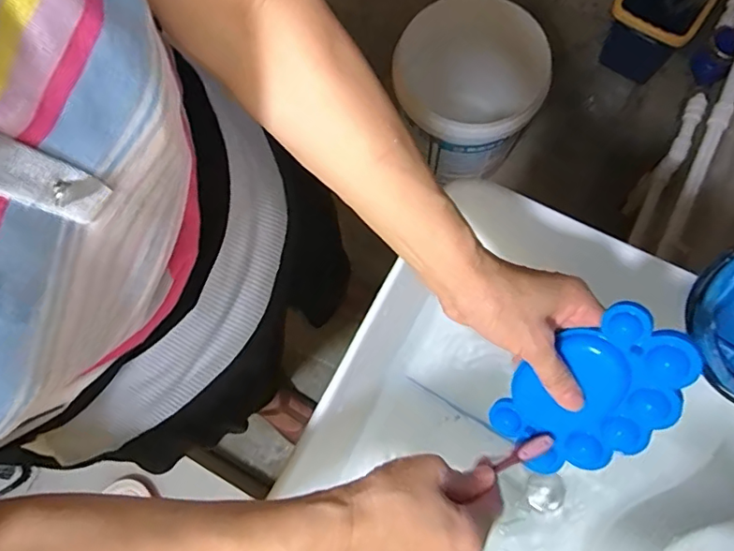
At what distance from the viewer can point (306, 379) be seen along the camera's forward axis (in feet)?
4.272

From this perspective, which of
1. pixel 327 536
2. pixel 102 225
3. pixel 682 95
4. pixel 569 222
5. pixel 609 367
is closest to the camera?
pixel 102 225

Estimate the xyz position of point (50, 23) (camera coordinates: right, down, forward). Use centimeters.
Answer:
(-11.2, -8.9, 19.4)

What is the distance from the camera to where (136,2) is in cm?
22.9

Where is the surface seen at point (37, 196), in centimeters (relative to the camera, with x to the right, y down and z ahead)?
(-12.9, -3.1, 21.4)

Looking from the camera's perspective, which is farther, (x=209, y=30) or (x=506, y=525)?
(x=506, y=525)

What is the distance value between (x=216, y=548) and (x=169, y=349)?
126mm

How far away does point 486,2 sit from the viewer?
1.142 meters

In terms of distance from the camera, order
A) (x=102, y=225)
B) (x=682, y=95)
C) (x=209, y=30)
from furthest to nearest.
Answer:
(x=682, y=95) > (x=209, y=30) > (x=102, y=225)

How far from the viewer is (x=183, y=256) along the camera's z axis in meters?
0.322

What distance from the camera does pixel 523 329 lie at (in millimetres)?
352

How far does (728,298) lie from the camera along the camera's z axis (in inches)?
16.81

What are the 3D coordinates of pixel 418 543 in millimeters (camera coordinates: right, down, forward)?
(32, 167, 342)

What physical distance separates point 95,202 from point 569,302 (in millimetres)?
290

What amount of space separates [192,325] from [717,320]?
0.400 metres

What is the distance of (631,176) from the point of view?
1.448 meters

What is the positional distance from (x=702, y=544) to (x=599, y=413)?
0.142 m

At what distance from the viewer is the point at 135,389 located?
0.368 m

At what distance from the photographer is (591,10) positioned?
1.490 metres

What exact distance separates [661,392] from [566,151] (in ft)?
4.394

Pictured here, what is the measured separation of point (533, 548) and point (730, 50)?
1070 millimetres

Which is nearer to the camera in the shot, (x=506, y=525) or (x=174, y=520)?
(x=174, y=520)

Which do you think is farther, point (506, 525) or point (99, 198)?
point (506, 525)
